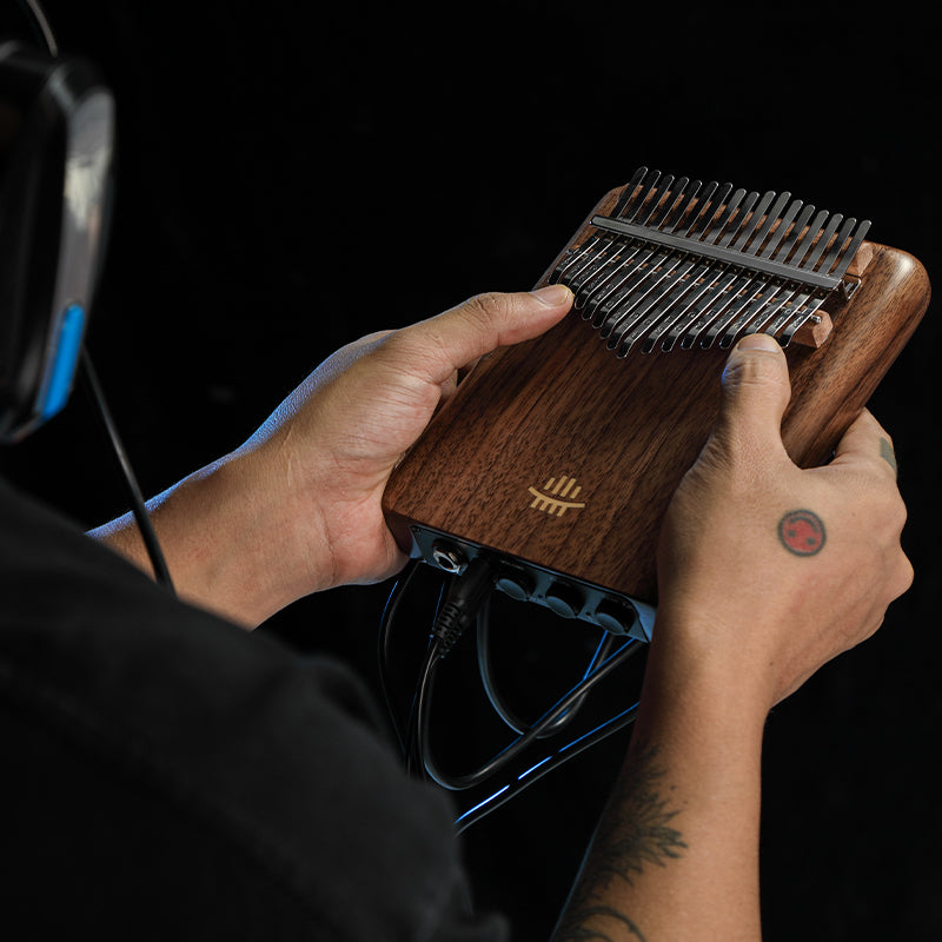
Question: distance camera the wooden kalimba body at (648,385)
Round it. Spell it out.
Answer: sixty centimetres

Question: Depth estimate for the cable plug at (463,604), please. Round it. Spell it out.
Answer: fifty-eight centimetres

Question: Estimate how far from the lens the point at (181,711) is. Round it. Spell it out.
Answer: thirty-four centimetres

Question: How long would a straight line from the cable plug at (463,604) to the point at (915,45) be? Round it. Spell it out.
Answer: forty-one centimetres

